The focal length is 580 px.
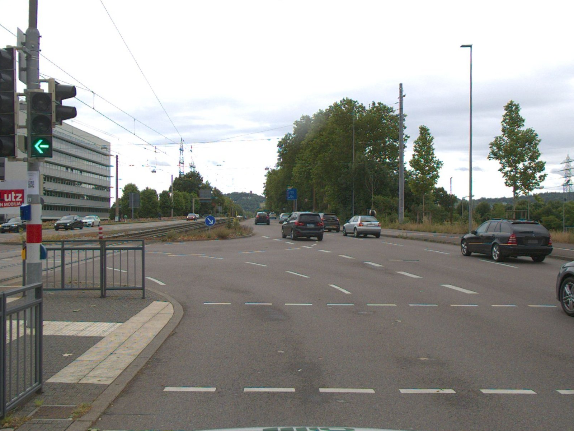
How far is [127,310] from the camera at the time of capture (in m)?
9.23

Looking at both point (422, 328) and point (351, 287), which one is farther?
point (351, 287)

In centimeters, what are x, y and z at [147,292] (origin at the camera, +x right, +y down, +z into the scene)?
(-260, 136, 1080)

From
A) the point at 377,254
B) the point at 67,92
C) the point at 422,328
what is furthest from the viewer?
the point at 377,254

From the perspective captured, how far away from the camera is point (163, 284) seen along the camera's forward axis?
41.7ft

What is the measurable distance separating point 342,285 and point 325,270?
3369 mm

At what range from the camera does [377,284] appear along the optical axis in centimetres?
1327

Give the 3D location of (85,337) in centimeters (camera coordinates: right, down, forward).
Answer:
(-250, 144, 716)

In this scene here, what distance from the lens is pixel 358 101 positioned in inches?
2729

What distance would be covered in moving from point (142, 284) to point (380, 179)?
2038 inches

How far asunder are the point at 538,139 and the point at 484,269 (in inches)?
832

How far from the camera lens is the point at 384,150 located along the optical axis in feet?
224

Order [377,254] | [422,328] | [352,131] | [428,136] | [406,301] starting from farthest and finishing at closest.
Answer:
[352,131] > [428,136] > [377,254] > [406,301] > [422,328]

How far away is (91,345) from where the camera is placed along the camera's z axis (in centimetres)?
677

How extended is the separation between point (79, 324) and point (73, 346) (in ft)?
4.31

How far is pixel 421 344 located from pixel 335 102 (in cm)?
6553

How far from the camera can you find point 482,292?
1191cm

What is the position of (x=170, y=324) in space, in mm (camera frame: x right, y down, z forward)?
(-1654, 1470, 8185)

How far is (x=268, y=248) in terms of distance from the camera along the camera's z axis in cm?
2568

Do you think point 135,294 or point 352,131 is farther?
point 352,131

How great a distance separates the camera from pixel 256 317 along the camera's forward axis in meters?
8.95

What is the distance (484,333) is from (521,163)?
3062 centimetres

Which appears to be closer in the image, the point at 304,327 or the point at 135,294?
the point at 304,327
